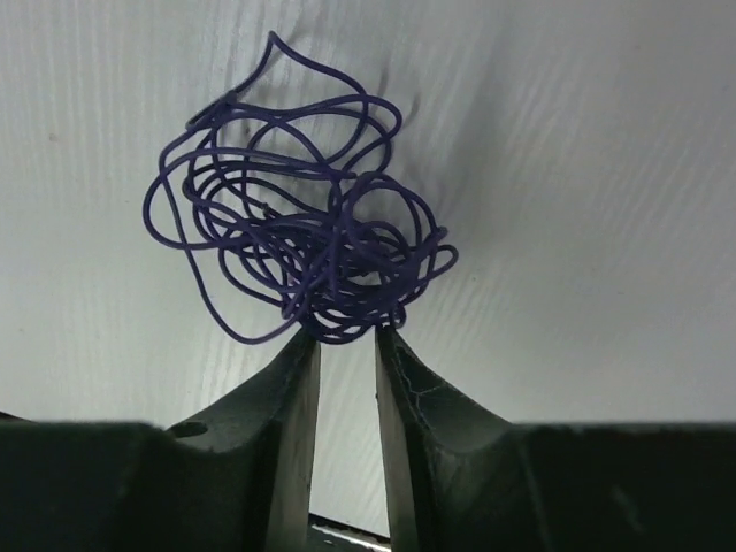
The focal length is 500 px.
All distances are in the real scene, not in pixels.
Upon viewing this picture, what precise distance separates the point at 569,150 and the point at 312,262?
80 mm

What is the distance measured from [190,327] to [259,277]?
0.05 meters

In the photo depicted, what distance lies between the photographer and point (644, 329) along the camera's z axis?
16.5 cm

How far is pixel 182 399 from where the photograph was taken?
21.4 centimetres

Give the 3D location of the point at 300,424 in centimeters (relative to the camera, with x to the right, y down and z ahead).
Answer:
(-1.5, 3.2, 10.7)

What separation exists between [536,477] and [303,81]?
13.4 cm

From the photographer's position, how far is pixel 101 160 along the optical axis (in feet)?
0.54

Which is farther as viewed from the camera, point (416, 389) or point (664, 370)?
point (664, 370)

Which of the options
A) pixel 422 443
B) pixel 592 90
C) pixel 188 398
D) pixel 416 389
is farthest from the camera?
pixel 188 398

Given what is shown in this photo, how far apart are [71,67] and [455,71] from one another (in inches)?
4.67

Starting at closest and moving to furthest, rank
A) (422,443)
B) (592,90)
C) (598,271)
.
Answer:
(422,443) < (592,90) < (598,271)

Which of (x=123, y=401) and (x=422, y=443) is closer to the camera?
(x=422, y=443)

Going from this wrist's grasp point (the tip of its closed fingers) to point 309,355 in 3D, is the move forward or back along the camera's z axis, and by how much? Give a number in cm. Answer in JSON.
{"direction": "back", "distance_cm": 2.5}

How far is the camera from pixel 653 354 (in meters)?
0.17

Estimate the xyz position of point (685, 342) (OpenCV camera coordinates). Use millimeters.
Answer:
(104, 22, 165)

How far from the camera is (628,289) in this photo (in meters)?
0.16

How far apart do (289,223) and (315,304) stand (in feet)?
0.08

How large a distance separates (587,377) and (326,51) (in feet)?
0.46

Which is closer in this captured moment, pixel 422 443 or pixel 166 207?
pixel 422 443

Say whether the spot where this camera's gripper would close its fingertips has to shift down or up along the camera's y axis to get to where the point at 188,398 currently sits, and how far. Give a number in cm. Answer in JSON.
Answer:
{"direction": "down", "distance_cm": 3.6}

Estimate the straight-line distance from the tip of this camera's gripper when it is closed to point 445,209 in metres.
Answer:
0.05

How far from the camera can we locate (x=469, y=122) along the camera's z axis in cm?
14.3

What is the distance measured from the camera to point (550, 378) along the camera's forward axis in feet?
0.59

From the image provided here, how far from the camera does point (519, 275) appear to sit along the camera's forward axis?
16.3cm

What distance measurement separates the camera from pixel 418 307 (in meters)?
0.17

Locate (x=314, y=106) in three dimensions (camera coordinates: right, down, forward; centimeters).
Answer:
(-1.6, -5.0, 14.5)

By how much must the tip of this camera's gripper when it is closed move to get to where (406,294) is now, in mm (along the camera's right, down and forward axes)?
(19, -11, 5)
